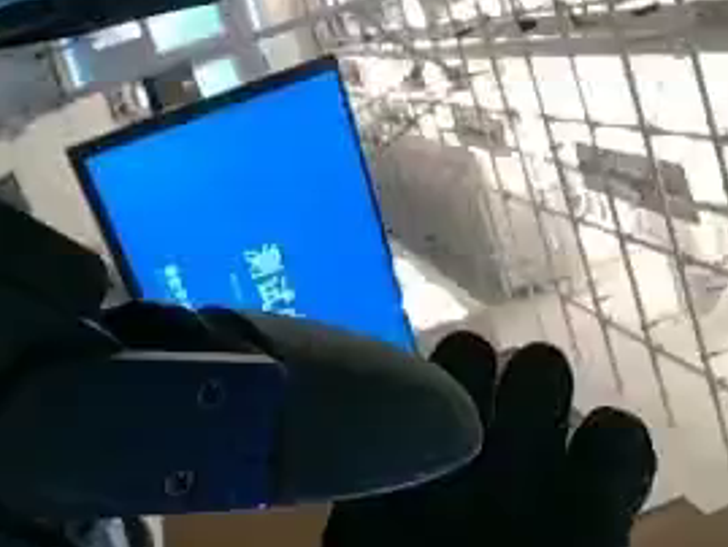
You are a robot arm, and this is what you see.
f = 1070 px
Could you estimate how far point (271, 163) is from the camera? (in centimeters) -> Roughly 140.6 centimeters from the viewpoint.
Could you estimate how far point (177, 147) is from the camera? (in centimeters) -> Roughly 136.3 centimeters from the viewpoint.
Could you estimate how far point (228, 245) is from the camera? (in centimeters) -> Roughly 142.6 centimeters from the viewpoint.
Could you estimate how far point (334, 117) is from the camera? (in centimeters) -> Roughly 141.1 centimeters from the viewpoint.
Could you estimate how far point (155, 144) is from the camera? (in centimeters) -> Roughly 135.4 centimeters from the viewpoint.
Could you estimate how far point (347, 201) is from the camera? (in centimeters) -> Roughly 145.5 centimeters from the viewpoint.
